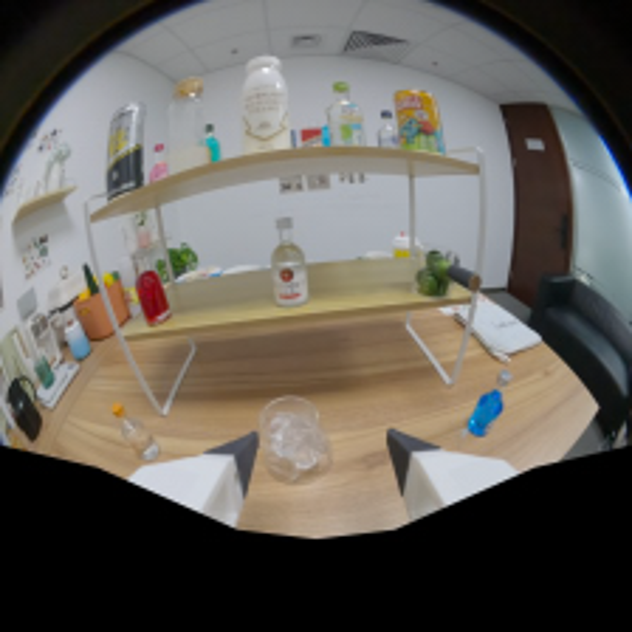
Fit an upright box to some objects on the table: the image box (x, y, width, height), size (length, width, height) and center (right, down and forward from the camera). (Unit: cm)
1. clear glass cup: [260, 395, 73, 87]; [7.5, 7.3, 7.2]; [-2.6, 14.7, 25.2] cm
2. blue bottle: [468, 370, 43, 67]; [4.6, 3.8, 6.3]; [22.8, 12.8, 25.5] cm

